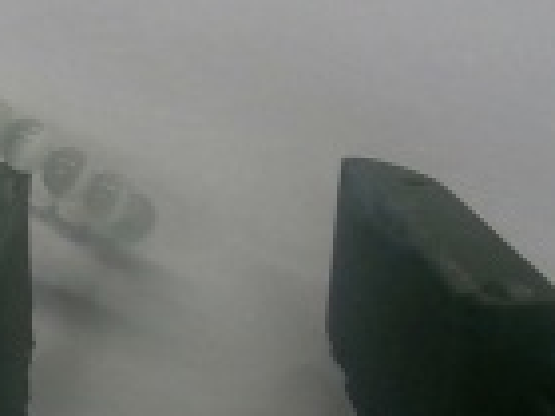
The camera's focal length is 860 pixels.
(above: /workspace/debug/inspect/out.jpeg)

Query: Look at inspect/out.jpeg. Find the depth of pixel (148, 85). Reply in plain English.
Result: It's about 5.4 in away.
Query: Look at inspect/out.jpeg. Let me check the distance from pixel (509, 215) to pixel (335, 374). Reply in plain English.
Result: About 1.5 in apart.
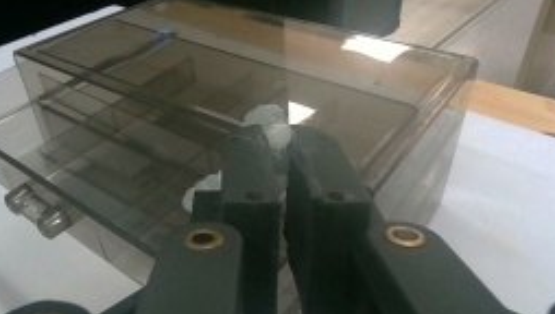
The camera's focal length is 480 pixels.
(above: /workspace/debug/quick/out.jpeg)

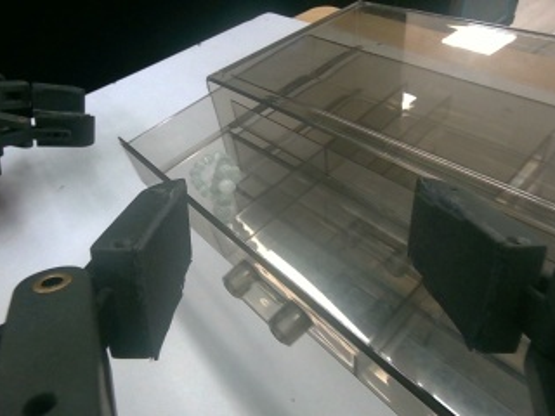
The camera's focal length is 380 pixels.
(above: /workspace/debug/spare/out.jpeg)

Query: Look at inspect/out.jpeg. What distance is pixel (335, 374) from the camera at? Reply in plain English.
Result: Somewhere near 4.6 in.
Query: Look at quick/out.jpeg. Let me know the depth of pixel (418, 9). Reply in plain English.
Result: Its depth is about 100.3 in.
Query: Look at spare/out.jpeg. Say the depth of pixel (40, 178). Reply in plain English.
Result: 13.2 in.
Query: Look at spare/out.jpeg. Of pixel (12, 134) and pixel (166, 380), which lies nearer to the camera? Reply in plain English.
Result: I'd say pixel (166, 380).
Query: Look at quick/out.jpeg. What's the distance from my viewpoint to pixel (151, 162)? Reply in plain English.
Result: It's roughly 9.9 in from the lens.
